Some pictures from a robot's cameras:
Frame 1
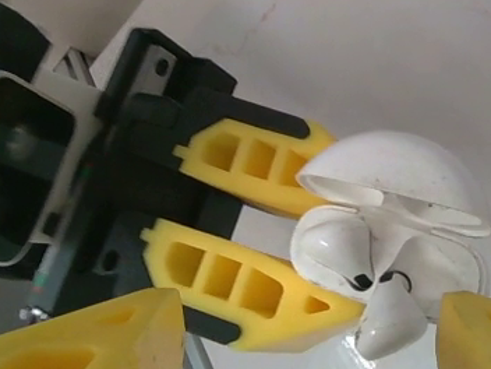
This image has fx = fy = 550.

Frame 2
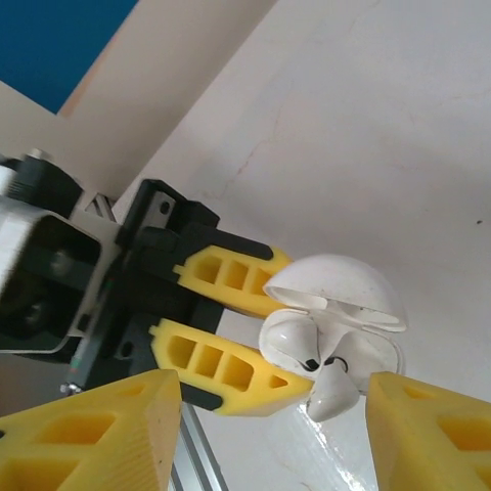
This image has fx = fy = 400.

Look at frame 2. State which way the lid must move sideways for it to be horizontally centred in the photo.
Left.
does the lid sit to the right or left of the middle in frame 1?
Right.
